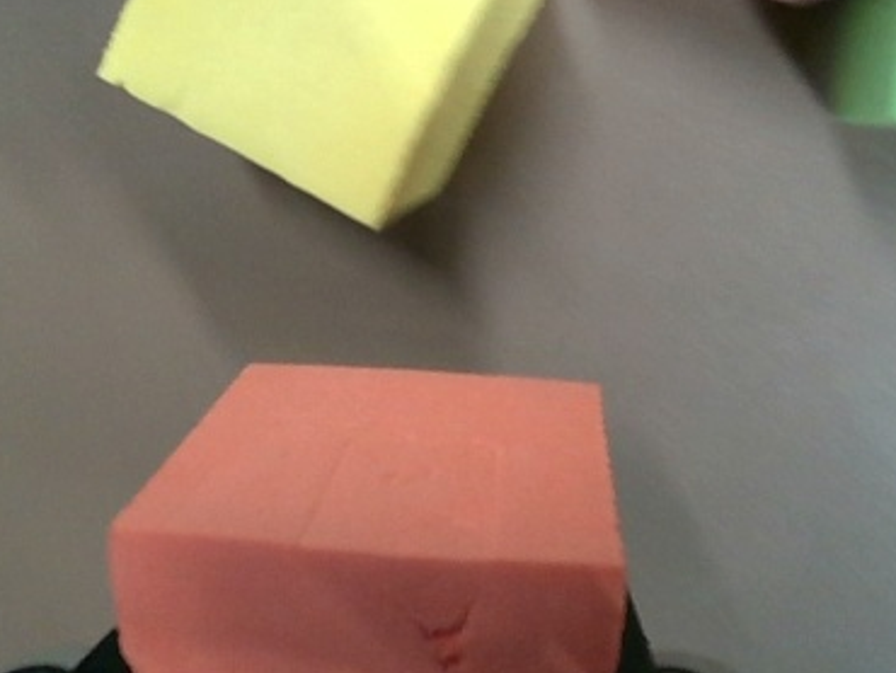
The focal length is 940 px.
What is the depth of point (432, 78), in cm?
17.2
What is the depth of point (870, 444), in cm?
23.3
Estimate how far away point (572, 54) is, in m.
0.23
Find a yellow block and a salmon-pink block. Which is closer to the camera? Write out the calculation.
Yellow block: at (328, 18), depth ≈ 17.3 cm
Salmon-pink block: at (369, 570), depth ≈ 11.1 cm
Comparison: 11.1 < 17.3
Answer: salmon-pink block
